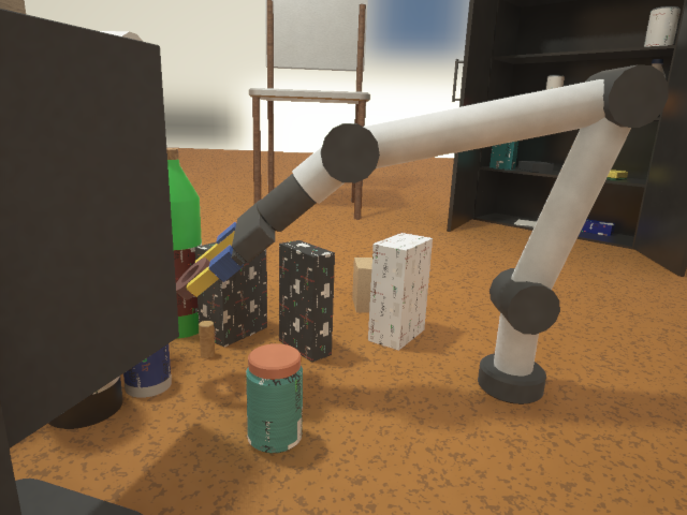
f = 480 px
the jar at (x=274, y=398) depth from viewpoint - 514 millimeters
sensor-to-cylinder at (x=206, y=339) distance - 735 millimeters
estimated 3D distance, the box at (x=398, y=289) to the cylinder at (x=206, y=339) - 311 millimeters
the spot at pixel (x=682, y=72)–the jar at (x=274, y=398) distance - 1443 millimeters
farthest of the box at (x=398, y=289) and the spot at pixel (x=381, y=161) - the box at (x=398, y=289)
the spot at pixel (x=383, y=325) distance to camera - 799 millimeters
